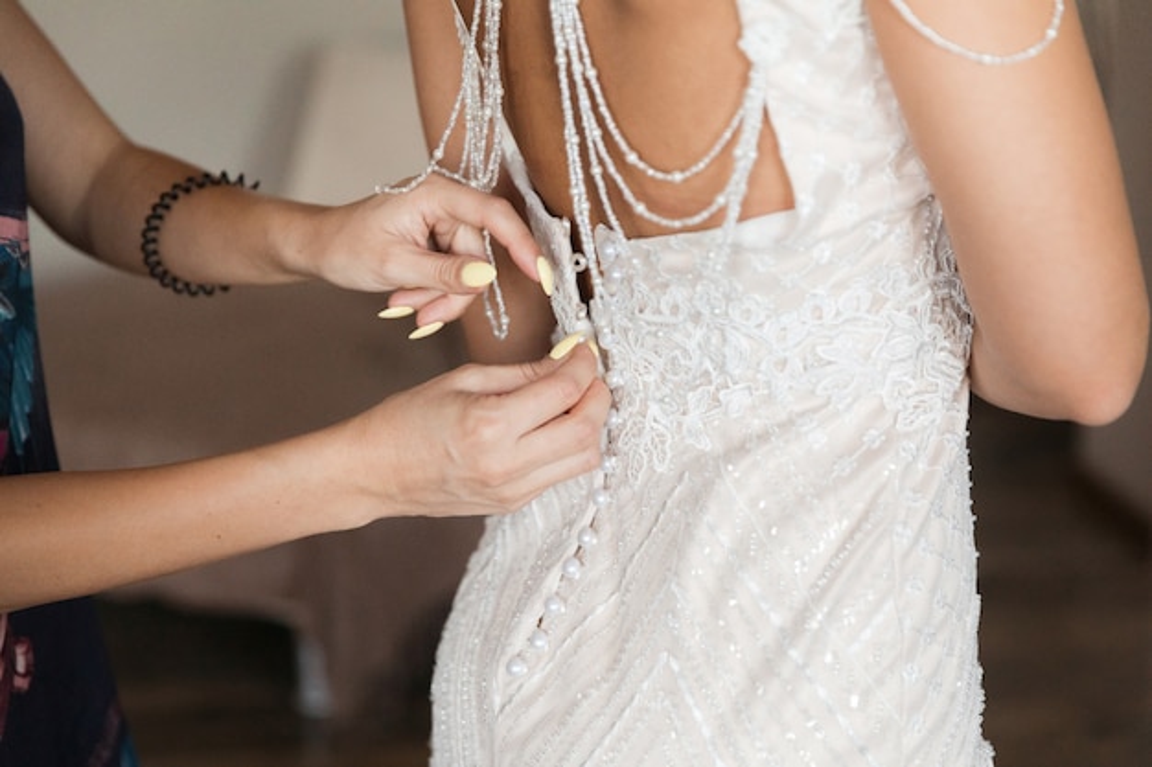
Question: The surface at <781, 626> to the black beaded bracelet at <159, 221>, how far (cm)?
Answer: 41.0

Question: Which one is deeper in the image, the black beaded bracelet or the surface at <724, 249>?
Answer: black beaded bracelet

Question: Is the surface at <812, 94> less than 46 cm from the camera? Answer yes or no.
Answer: no

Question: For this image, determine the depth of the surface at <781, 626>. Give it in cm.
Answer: 76.9

